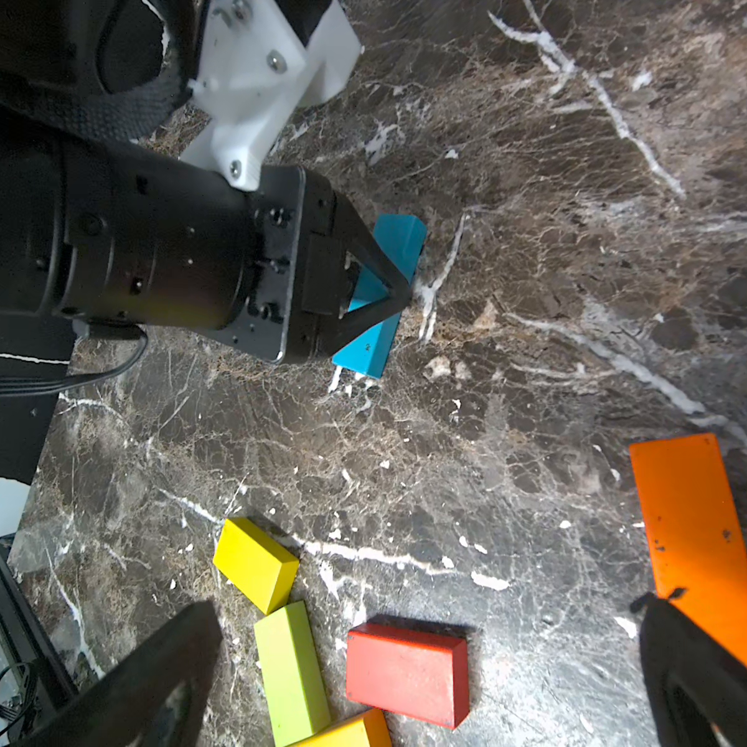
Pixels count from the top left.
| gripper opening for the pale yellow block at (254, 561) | 1.5 inches |
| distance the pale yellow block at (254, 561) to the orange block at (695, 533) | 9.2 inches |
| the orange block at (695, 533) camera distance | 5.8 inches |
